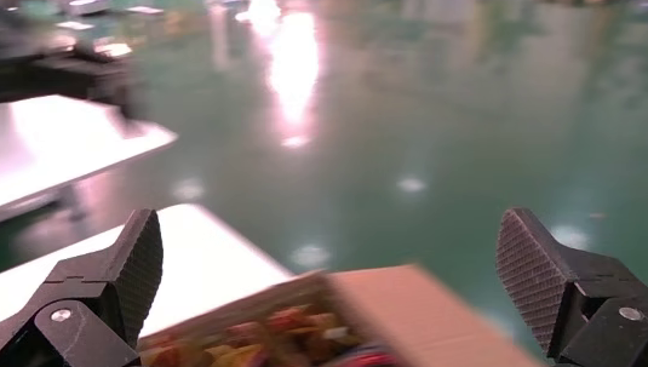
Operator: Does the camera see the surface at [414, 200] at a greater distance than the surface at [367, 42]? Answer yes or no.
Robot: no
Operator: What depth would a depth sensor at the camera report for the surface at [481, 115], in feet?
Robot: 10.2 ft
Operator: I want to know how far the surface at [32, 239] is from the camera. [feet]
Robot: 6.7 ft
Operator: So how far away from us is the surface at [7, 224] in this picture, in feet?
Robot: 7.0 ft
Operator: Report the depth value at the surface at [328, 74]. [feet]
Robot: 12.1 ft
